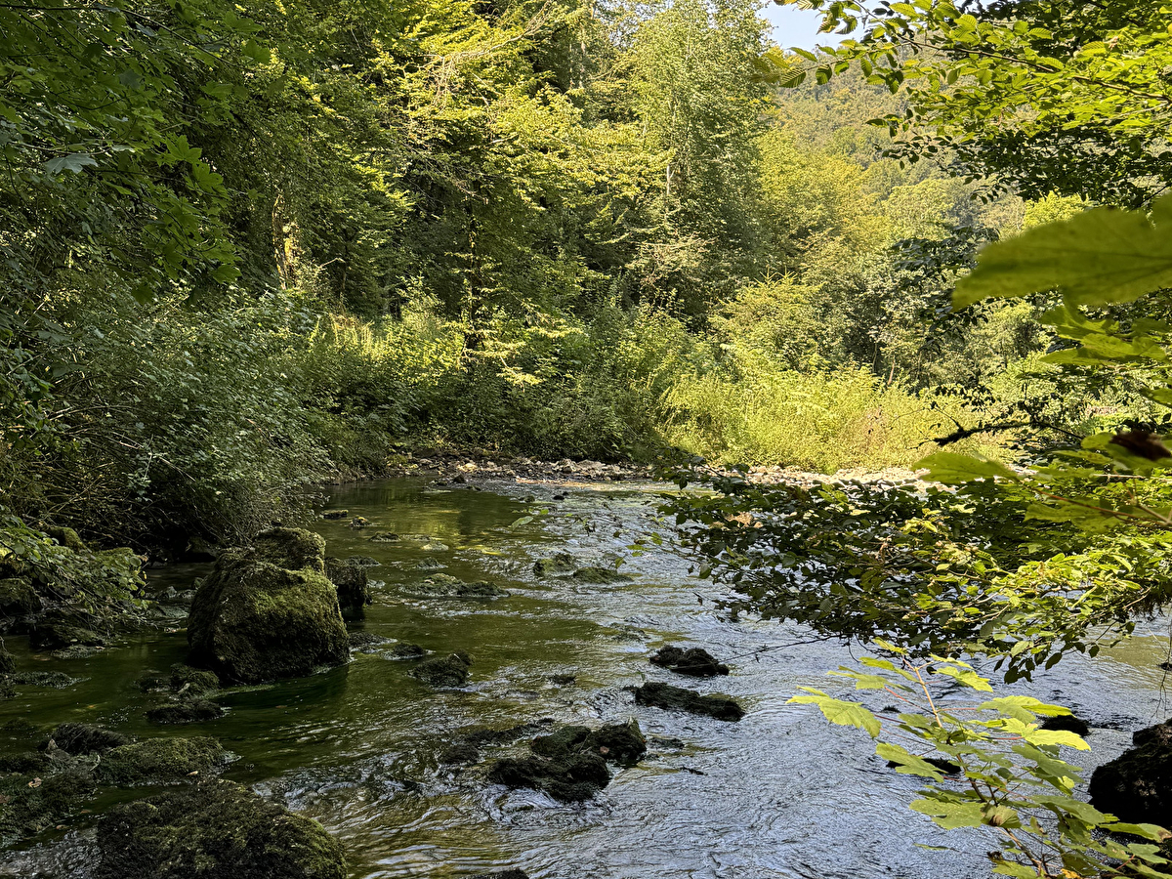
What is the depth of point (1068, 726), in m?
6.008
